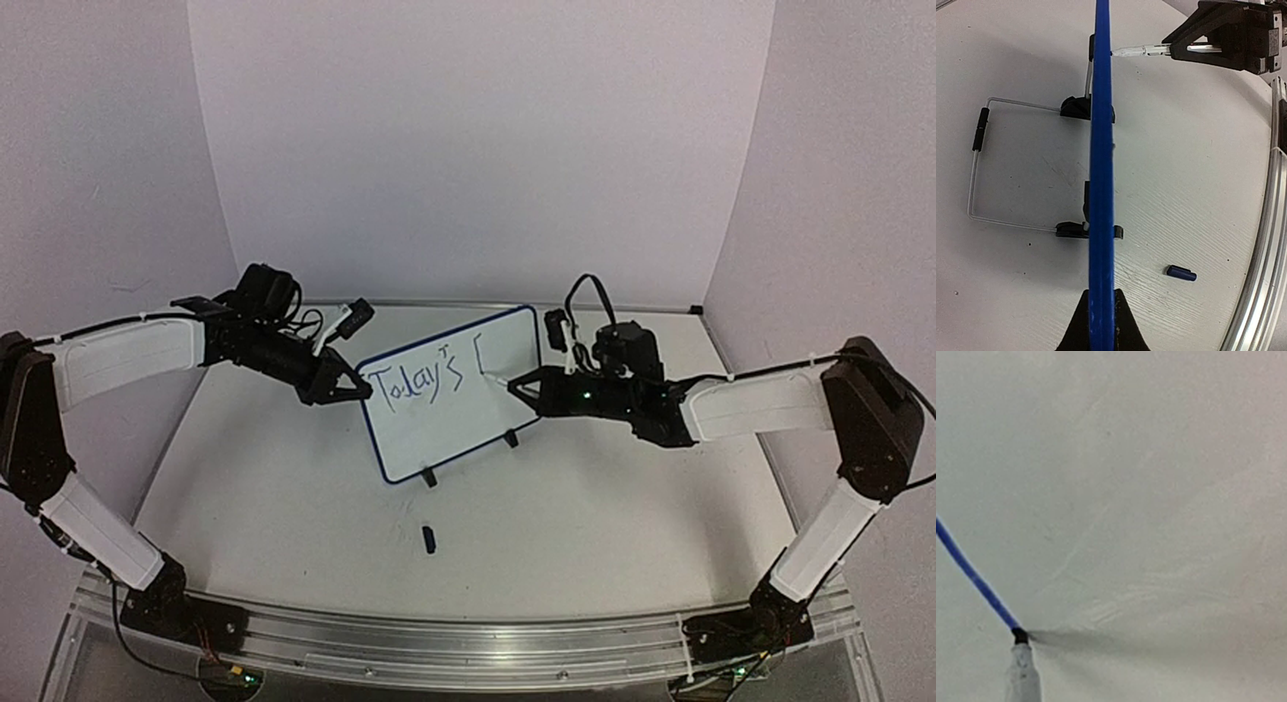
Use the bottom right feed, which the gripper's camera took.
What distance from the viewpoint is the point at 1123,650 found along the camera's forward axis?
0.136 m

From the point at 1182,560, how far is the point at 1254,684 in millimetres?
41

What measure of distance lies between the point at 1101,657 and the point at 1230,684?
0.033 meters

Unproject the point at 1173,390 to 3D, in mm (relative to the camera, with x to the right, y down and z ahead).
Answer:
(11, -23, 96)

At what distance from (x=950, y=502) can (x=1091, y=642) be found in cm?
4.7

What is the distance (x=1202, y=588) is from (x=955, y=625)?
6.4 centimetres

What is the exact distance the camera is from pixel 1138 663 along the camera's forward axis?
0.452ft

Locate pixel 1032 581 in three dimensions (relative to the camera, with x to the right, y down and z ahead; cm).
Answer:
(-1.8, 1.2, 12.8)

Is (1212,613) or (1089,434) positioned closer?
(1089,434)

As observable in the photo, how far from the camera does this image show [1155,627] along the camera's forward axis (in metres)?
0.130

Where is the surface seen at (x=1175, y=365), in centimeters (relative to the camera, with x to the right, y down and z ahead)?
(1.1, -2.7, 9.3)

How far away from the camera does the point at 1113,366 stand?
9.5 cm

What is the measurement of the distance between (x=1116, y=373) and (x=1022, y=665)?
69 mm

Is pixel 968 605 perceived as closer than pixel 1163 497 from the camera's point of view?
No

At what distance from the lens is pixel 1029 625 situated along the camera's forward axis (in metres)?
0.137

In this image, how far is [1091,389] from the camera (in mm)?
98

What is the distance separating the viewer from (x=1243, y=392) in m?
0.094

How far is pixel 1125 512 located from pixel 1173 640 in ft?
0.118

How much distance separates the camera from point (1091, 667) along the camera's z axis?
0.142m

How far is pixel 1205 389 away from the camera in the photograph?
0.095 metres

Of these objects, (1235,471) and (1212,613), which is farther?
(1212,613)
